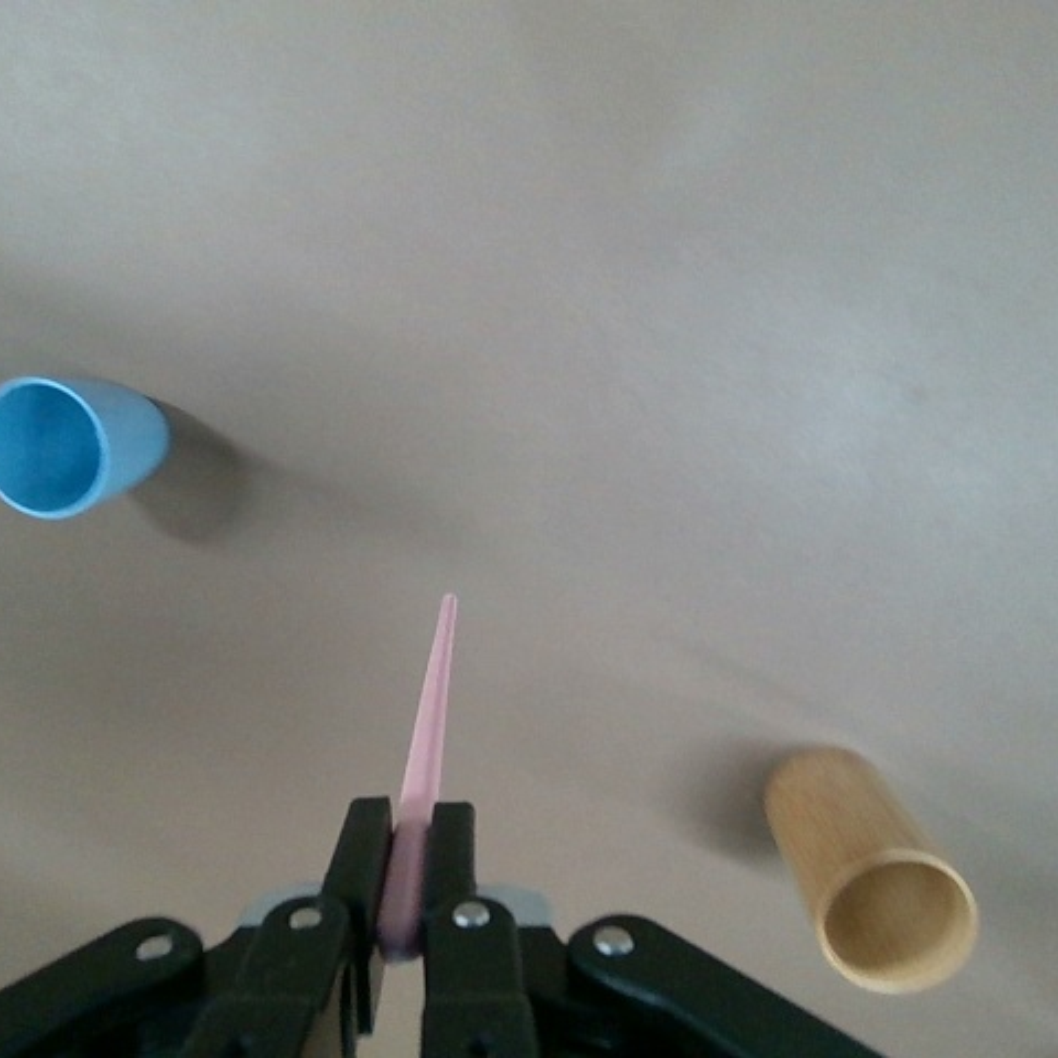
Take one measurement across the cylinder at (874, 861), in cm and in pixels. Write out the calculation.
True span ≈ 7.4 cm
Edges: (810, 913), (917, 828)
Span in the image = √((917 − 810)² + (913 − 828)²) = 137 px
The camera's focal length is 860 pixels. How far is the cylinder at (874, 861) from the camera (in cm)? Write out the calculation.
Depth = focal length × true span / span in the image = 860 × 7.4 / 137 = 46.5 cm
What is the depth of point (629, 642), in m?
0.559
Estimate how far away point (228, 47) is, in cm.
51.1
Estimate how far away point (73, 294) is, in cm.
55.4
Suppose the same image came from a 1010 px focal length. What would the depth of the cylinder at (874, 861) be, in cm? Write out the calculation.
Depth = focal length × true span / span in the image = 1010 × 7.4 / 137 = 54.6 cm
